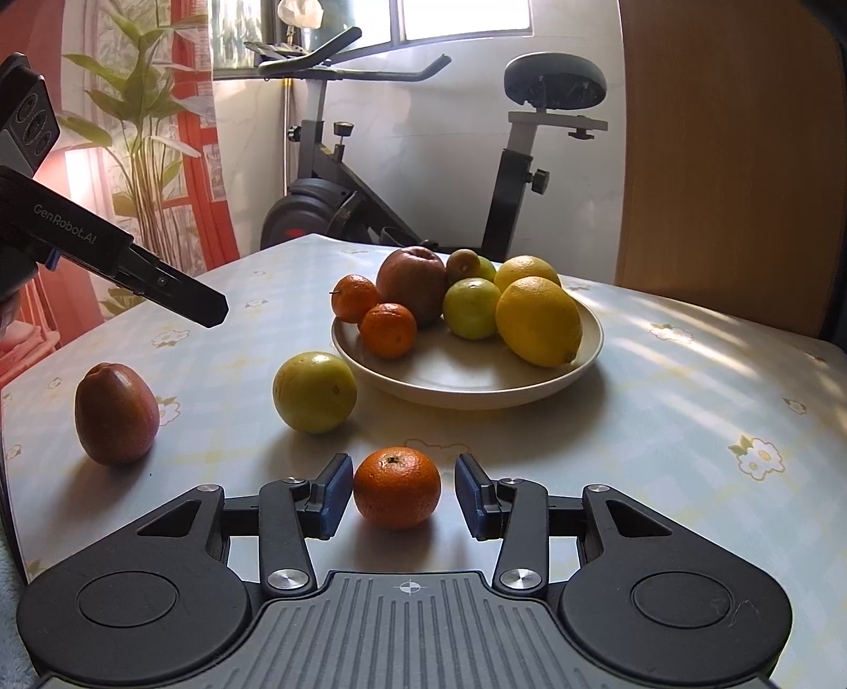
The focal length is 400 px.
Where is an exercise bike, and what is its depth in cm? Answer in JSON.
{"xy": [327, 202], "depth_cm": 99.1}
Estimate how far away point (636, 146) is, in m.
0.342
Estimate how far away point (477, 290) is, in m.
0.278
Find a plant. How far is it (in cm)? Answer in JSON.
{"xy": [136, 99], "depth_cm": 53.5}
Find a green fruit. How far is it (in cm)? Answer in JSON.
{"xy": [313, 386], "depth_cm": 20.2}
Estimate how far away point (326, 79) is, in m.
0.809
